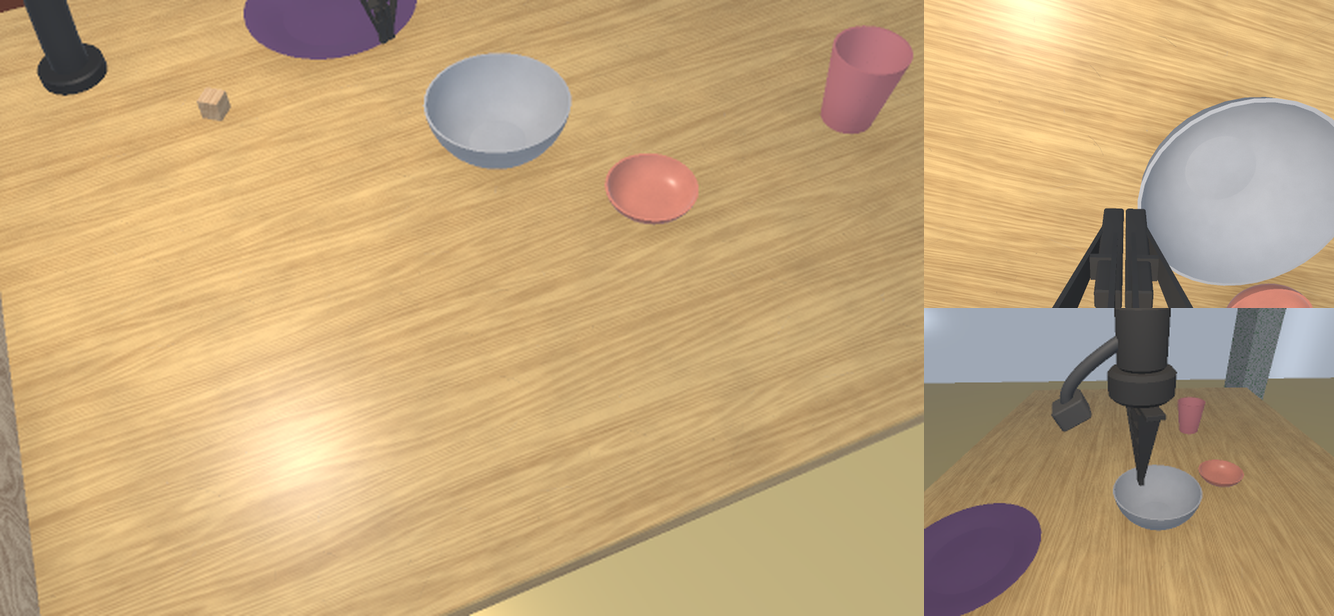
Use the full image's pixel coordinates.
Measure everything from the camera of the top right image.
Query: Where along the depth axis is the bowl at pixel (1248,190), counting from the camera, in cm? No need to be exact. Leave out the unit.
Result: 32
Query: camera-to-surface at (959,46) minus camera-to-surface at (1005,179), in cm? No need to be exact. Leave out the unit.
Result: -5
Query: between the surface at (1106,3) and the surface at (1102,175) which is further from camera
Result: surface at (1102,175)
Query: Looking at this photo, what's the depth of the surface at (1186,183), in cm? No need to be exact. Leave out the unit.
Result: 32
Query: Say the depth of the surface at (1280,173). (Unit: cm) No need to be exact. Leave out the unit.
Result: 30
